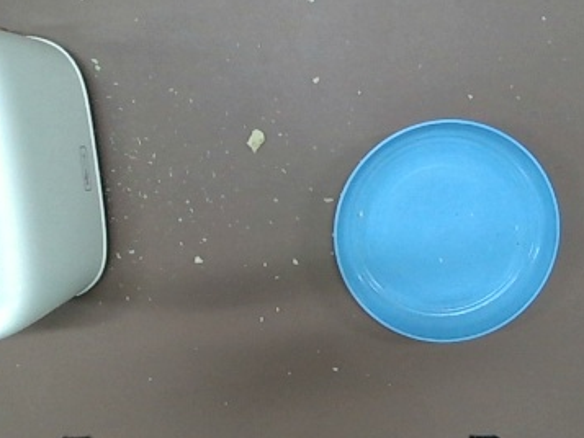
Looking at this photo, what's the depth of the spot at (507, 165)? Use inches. 21.7 inches
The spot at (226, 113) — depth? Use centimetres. 56.8 centimetres
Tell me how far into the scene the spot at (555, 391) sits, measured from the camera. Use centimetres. 59.4 centimetres
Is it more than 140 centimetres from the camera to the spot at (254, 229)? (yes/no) No
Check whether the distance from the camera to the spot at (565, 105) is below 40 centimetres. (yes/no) No
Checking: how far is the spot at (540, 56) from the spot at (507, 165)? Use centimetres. 10.1 centimetres
